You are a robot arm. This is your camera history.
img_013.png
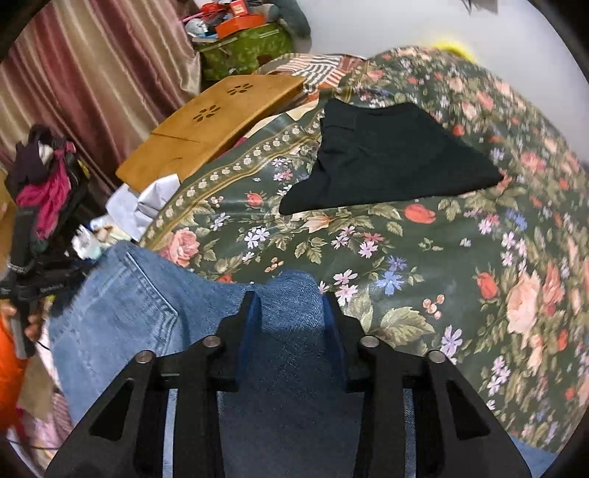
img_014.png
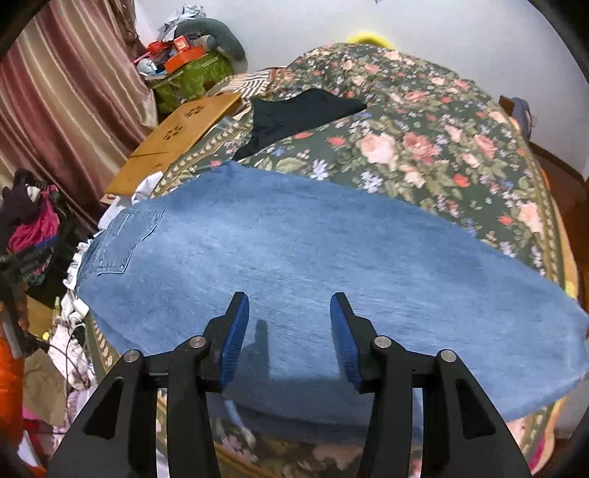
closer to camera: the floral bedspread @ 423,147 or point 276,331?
Point 276,331.

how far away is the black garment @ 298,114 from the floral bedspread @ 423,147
281 mm.

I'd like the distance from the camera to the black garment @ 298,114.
435 mm.

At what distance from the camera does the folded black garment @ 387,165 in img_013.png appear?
244 mm.

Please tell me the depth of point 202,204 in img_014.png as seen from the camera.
233 mm.

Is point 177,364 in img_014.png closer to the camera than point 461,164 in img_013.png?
Yes.

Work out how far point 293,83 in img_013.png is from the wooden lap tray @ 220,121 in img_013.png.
227 mm.

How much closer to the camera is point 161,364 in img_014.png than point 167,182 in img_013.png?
277 mm.

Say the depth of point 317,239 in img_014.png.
176 mm.

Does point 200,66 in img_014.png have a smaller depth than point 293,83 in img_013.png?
No.

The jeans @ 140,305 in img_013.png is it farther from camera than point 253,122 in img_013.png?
No.

